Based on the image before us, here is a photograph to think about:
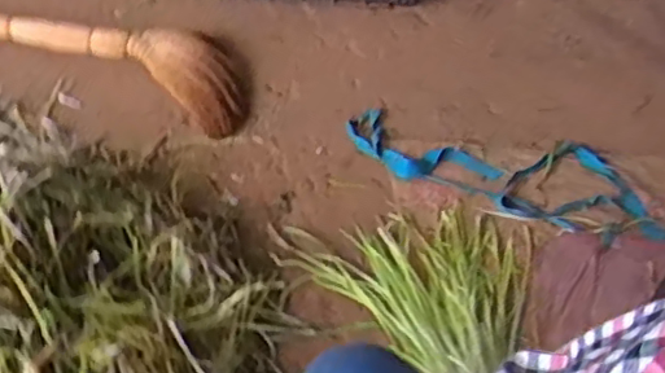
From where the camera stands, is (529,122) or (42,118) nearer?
(42,118)

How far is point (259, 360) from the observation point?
3.244 ft

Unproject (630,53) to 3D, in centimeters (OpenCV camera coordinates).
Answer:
(65.0, -29.0, 161.2)

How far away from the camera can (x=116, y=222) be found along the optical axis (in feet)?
3.369

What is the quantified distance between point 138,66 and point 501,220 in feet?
2.447

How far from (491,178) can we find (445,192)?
0.102 meters

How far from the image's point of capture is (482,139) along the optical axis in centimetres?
143.7

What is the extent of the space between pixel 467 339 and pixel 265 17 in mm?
861

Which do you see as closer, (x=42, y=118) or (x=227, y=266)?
(x=227, y=266)

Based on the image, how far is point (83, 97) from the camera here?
1.359 m

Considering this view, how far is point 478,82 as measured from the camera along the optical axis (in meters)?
1.566

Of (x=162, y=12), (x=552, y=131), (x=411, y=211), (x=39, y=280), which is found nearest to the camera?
(x=39, y=280)

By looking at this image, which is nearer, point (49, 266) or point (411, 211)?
point (49, 266)

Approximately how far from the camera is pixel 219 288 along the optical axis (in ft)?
3.371

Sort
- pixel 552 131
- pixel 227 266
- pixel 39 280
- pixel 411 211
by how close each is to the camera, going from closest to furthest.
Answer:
pixel 39 280, pixel 227 266, pixel 411 211, pixel 552 131

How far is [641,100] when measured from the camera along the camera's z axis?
155.3 centimetres

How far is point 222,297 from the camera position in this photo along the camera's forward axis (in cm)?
102.4

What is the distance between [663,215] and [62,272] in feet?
3.209

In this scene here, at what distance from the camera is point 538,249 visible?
1.202 m

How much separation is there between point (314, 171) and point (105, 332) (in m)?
0.512

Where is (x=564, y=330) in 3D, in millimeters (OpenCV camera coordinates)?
(341, 212, 1086)

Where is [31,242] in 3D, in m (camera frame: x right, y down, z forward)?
(-0.389, 0.073, 0.937)

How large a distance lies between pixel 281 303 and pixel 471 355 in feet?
0.896
